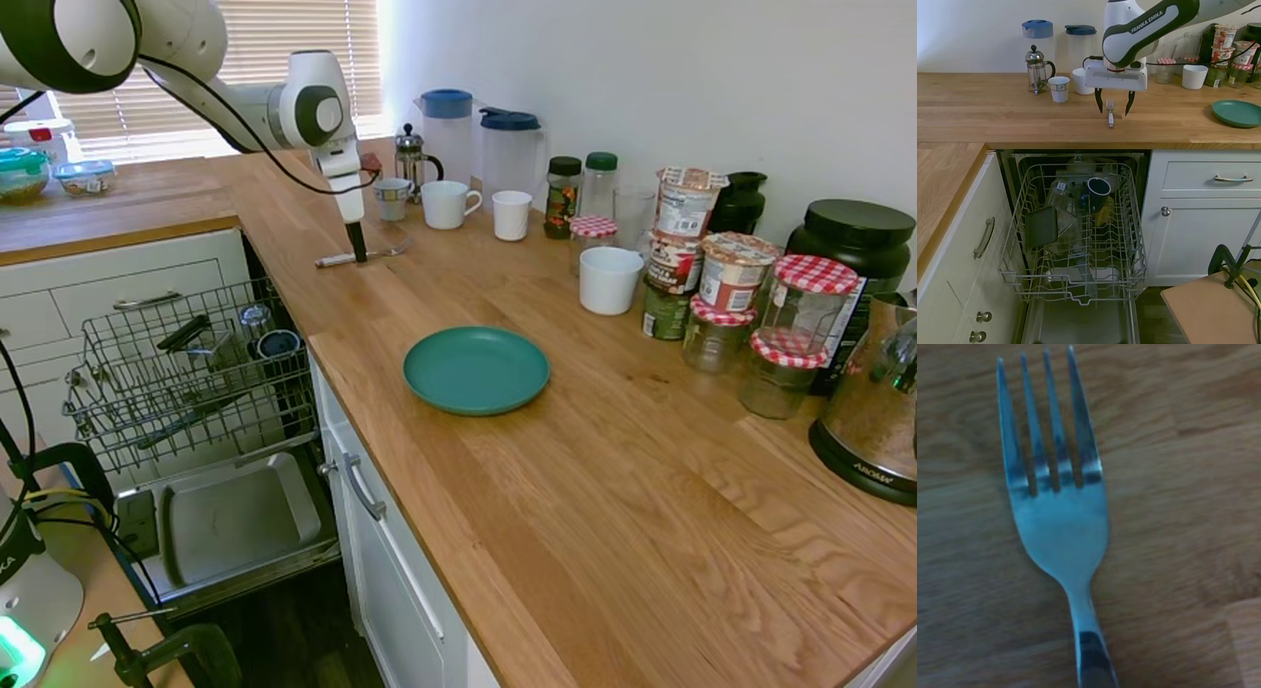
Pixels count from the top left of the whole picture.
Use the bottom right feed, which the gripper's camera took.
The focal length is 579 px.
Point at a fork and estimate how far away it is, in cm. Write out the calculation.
Location: (1056, 520)
Opposite edges: (1028, 553), (1108, 537)
Size in pixels = √((1108 - 1028)² + (553 - 537)²) = 82 px
Physical size ≈ 2.3 cm
Depth = focal length · physical size / size in pixels = 579 · 2.3 / 82 = 16.2 cm
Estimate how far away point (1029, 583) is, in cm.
16.1
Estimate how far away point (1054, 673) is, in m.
0.157
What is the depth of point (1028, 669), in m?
0.157
